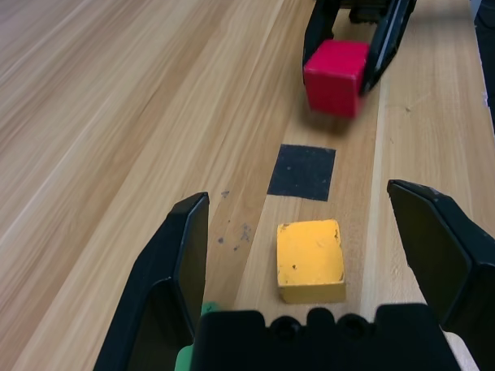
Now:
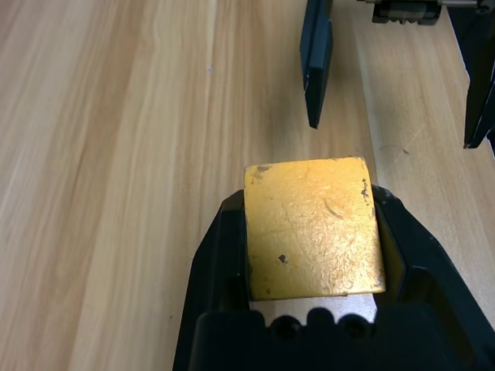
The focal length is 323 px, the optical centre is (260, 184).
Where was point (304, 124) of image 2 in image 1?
hidden
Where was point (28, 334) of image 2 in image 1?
[84, 191]
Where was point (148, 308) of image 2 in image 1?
[169, 188]
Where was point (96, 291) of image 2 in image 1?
[137, 172]
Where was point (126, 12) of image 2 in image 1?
[212, 13]
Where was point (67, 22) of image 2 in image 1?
[171, 17]
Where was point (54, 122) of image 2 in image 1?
[143, 71]
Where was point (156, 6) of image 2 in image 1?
[235, 10]
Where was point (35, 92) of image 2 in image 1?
[137, 54]
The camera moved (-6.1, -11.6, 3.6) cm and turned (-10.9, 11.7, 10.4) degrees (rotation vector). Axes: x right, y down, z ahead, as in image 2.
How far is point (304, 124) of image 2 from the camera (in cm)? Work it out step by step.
Match in image 1: hidden, so can't triangulate
Depth by eye ≈ 27.3 cm
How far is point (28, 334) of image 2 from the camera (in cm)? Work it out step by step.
Match in image 1: (84, 191)
Lens distortion: small
With the camera's turn undone = (84, 191) rotated by (10.9, -11.7, -10.4) degrees = (-16, 169)
Disparity in y = 169 − 334 = -165 px
Pixels from centre = 169 − 184 = -15 px
Depth = (focal length × move down − pixels from centre × move ahead) ÷ disparity = (323 × (-11.6) − (-15) × 3.6) ÷ (-165) = (-3746.8 − (-54)) ÷ (-165) = -3692.8 ÷ (-165) = 22.4 cm
